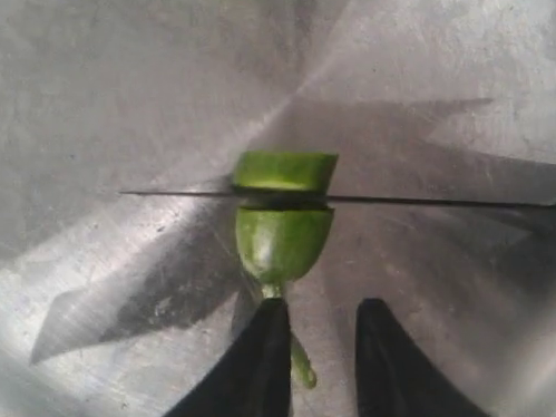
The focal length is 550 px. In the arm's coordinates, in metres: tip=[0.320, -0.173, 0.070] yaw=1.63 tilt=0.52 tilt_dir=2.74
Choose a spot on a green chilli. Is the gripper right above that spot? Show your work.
Green chilli: at (283, 242)
Going straight down, the gripper lands at: (288, 315)
Gap right in the picture ≈ -0.008 m
Gap up in the picture ≈ 0.021 m
Picture right, in the arm's axes = (cos(yaw), sin(yaw)) = (cos(1.63), sin(1.63)) = (-0.059, 0.998)
Picture up, in the arm's axes = (-sin(yaw), cos(yaw)) = (-0.998, -0.059)
Move = gap right · picture right + gap up · picture up = -0.008 · (-0.059, 0.998) + 0.021 · (-0.998, -0.059) = (-0.020, -0.009) m
Goal = tip + move = (0.320, -0.173) + (-0.020, -0.009) = (0.300, -0.182) m
Length of the move = √((-0.020)² + (-0.009)²) = 0.022 m
Lined up (within 0.02 m)? 0.022 ≥ 0.02, so no
